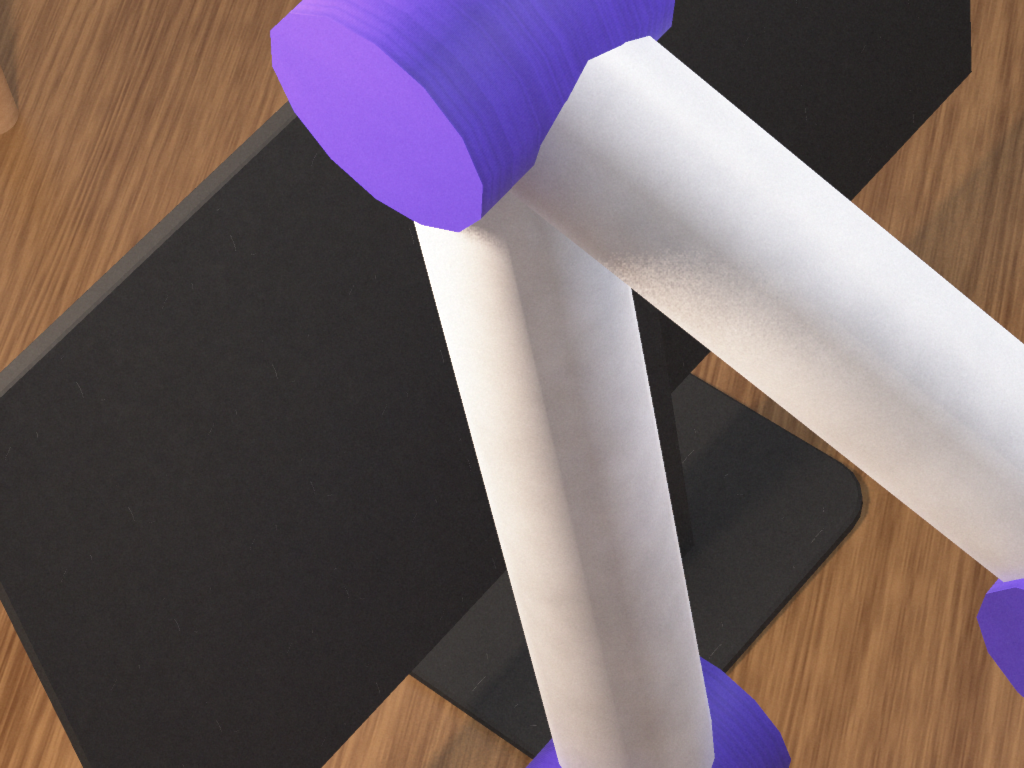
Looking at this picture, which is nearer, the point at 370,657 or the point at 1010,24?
the point at 370,657

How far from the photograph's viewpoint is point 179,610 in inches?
50.06

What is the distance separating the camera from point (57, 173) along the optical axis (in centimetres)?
178.3

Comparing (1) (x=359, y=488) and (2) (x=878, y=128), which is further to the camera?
(2) (x=878, y=128)

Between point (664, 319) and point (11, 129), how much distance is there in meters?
0.495

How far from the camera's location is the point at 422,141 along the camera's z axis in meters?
0.896

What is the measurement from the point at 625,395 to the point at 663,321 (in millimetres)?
447

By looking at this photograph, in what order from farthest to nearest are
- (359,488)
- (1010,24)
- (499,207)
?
(1010,24) > (359,488) > (499,207)

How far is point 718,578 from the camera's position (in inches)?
61.30

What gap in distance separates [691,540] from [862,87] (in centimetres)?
23.8

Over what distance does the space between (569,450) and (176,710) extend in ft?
1.071

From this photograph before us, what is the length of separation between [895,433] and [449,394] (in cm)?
43.0

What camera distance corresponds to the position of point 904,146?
171.4cm

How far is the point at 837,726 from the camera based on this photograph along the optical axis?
1512 mm

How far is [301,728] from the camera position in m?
1.400

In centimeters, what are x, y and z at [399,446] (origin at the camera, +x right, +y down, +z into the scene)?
(-4.8, 2.7, 134.7)

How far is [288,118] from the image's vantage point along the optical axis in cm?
116.6

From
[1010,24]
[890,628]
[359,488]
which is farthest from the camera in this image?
[1010,24]

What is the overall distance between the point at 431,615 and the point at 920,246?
384 millimetres

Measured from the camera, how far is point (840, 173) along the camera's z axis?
1558 mm

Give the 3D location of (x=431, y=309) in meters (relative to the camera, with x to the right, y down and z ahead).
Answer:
(-0.033, -0.031, 1.312)

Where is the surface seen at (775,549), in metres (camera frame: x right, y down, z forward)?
(0.130, 0.082, 1.563)

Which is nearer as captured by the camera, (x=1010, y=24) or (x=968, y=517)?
(x=968, y=517)
